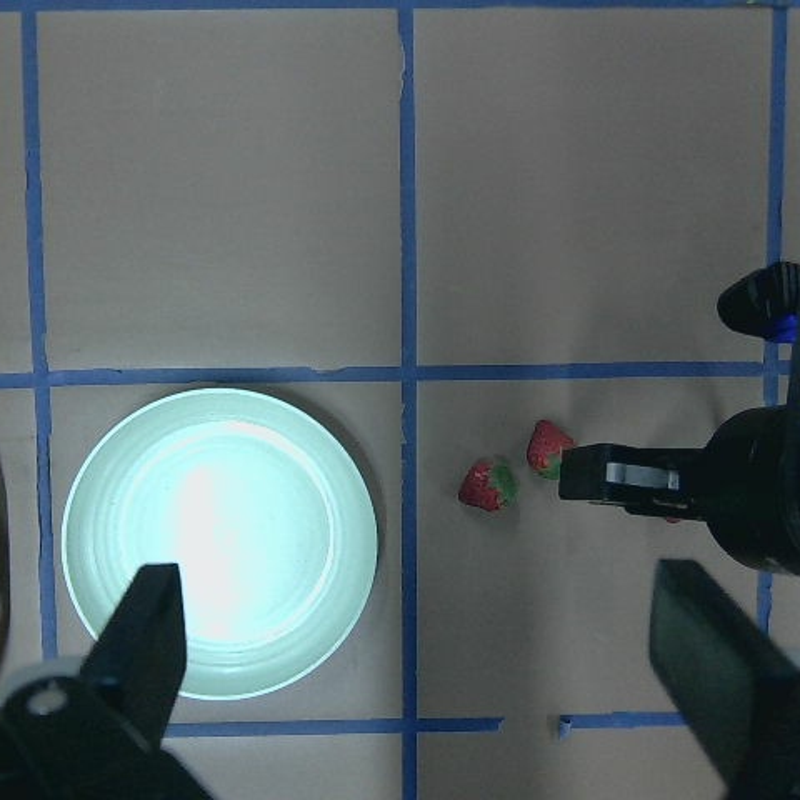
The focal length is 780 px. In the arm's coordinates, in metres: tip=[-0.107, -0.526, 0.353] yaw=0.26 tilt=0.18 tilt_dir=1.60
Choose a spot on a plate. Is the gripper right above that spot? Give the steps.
Plate: at (225, 484)
Going straight down, the gripper lands at: (369, 438)
Gap right in the image ~ -0.093 m
Gap up in the image ~ -0.028 m
Image right, in the arm's axes = (cos(yaw), sin(yaw)) = (cos(0.26), sin(0.26)) = (0.966, 0.257)
Image up, in the arm's axes = (-sin(yaw), cos(yaw)) = (-0.257, 0.966)
Move = gap right * image right + gap up * image up = -0.093 * (0.966, 0.257) + (-0.028) * (-0.257, 0.966) = (-0.083, -0.051) m
New position = tip + move = (-0.107, -0.526) + (-0.083, -0.051) = (-0.190, -0.577) m
Distance to move = sqrt((-0.083)**2 + (-0.051)**2) = 0.097 m
Lined up (within 0.02 m)? 0.097 >= 0.02, so no
